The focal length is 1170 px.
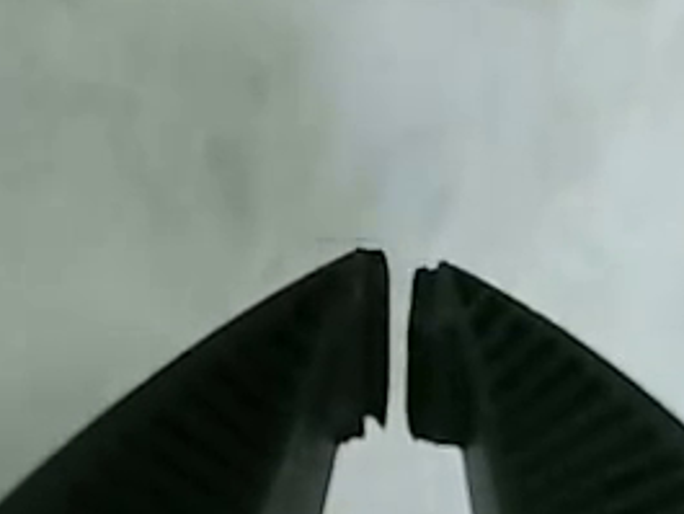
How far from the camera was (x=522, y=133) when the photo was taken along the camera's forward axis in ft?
0.578

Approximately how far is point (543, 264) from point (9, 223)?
8.2 cm

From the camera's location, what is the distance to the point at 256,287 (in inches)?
7.08

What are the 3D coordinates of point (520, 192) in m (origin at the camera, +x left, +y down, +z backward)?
(-0.027, -0.010, -0.176)

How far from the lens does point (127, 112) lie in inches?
7.15

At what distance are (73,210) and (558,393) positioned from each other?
9.6cm

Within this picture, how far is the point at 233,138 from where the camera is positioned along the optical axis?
7.08 inches

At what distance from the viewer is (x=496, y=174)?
17.7cm

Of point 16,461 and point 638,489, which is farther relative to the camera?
point 16,461

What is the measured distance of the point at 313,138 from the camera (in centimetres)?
17.9

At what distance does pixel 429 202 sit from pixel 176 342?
43mm

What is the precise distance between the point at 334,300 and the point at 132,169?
6.3cm

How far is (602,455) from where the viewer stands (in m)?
0.102

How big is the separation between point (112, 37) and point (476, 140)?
0.192ft

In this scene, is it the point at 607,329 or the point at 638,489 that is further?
the point at 607,329

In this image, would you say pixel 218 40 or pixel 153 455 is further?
pixel 218 40

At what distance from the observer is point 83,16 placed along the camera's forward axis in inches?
7.19

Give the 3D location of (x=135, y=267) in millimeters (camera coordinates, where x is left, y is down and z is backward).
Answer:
(31, 1, -181)

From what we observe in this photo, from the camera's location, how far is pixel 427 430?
13.0 cm

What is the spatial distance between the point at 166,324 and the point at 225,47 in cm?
4.3

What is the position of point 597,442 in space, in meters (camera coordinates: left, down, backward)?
(-0.022, 0.016, -0.104)
